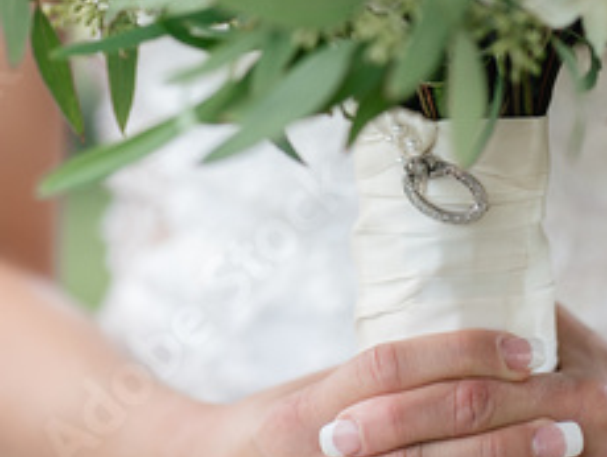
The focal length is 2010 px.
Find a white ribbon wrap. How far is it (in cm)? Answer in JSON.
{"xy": [455, 254], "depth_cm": 64.0}
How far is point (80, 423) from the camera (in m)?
0.806
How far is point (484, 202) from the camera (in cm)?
63.3
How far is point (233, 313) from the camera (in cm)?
88.0
